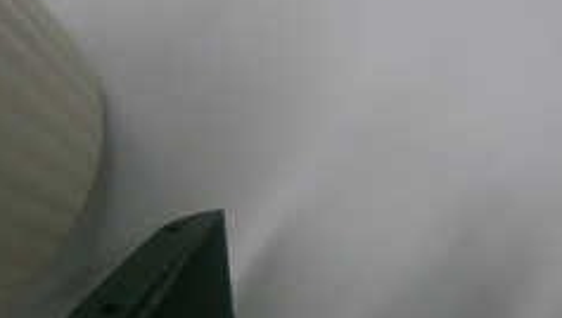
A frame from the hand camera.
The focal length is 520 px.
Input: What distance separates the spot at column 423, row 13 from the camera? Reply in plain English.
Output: That's 14.0 cm.
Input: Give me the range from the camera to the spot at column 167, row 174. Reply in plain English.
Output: Maybe 13.0 cm.
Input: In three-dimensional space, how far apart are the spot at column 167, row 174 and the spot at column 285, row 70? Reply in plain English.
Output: Roughly 4.0 cm.
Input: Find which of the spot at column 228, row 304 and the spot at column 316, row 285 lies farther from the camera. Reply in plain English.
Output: The farther one is the spot at column 316, row 285.
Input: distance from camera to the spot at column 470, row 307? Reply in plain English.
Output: 11.2 cm.
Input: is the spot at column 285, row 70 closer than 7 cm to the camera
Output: nope
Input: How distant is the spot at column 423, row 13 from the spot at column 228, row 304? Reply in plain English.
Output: Straight line: 9.4 cm.
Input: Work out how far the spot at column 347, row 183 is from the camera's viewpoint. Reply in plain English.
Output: About 12.5 cm from the camera.
